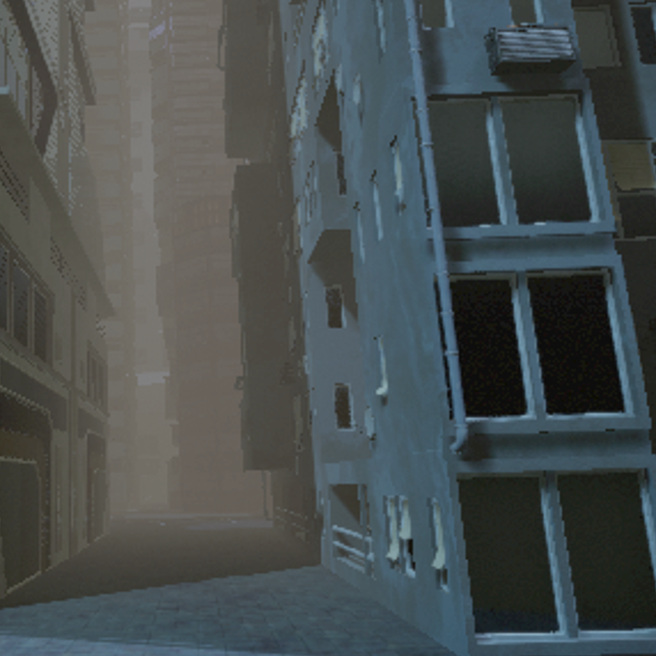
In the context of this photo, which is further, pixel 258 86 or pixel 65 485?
pixel 258 86

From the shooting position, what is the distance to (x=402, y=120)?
12.5m

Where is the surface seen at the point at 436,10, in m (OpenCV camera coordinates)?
(1.73, -5.47, 13.12)

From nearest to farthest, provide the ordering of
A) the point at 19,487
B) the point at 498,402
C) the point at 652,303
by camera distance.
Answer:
the point at 498,402 → the point at 652,303 → the point at 19,487

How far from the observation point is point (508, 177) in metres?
12.5

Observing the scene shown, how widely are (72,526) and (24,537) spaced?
7102 mm

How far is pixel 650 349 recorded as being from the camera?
14.0m

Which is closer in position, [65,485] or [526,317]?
[526,317]

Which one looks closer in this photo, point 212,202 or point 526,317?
point 526,317

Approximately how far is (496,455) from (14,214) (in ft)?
45.5

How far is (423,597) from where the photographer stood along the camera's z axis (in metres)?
12.7

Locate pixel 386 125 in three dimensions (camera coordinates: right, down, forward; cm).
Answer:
(92, -363, 1347)

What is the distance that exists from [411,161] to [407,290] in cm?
210

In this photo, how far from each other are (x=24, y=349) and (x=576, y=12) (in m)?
15.0

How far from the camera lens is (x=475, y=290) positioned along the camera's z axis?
1219cm

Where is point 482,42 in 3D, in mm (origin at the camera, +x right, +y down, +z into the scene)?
(2435, -4790, 12957)

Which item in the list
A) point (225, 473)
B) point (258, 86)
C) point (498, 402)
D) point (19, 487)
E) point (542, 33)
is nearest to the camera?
point (498, 402)

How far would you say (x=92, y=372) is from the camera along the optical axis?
34927 mm

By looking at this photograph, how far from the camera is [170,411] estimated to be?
253 feet

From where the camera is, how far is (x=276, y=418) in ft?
90.4

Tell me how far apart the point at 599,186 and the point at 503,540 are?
18.6 feet

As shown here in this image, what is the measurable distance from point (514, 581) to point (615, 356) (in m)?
3.72

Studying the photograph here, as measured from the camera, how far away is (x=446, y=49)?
12820mm
